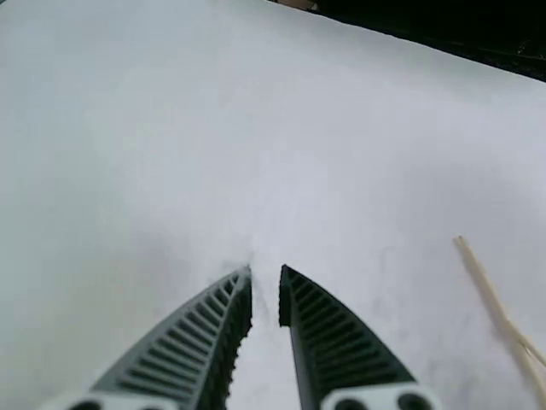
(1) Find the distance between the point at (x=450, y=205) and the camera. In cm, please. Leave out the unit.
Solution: 26.7
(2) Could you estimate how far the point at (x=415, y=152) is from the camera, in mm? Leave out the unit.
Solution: 289
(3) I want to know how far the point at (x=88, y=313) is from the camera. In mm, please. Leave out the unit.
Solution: 220
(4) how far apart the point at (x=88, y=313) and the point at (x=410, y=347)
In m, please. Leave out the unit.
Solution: 0.183
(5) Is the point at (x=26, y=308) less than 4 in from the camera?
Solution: nope
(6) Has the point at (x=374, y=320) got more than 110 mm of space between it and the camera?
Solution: yep
